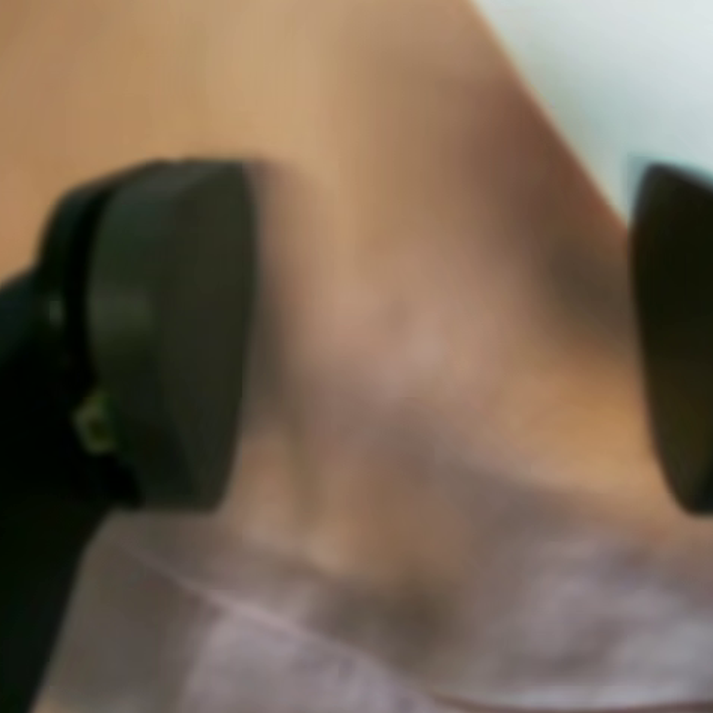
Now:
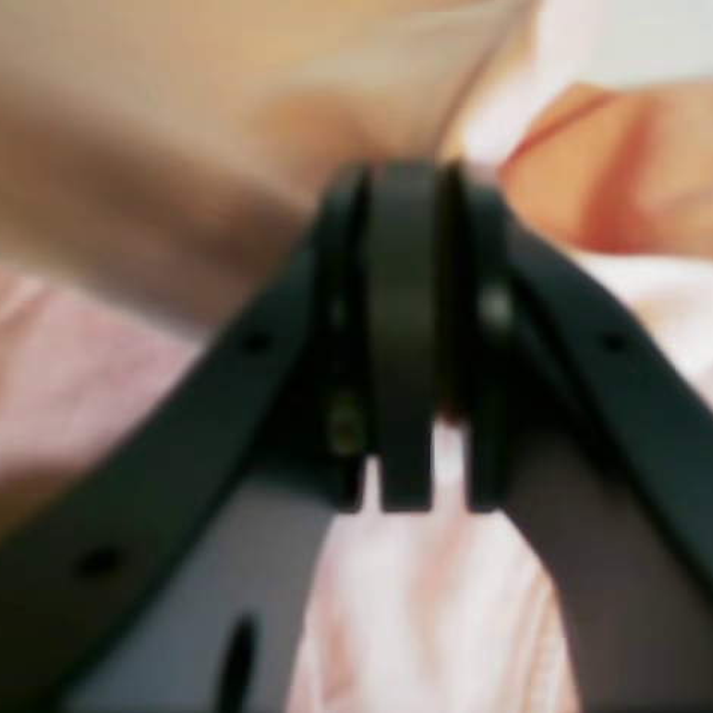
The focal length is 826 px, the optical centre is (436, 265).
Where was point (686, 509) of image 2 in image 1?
on the gripper
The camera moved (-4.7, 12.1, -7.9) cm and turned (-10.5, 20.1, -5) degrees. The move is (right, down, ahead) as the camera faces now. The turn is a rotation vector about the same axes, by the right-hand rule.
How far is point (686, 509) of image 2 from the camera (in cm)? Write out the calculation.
In image 1: it moves with the camera, so can't triangulate
Depth by eye ≈ 6.2 cm
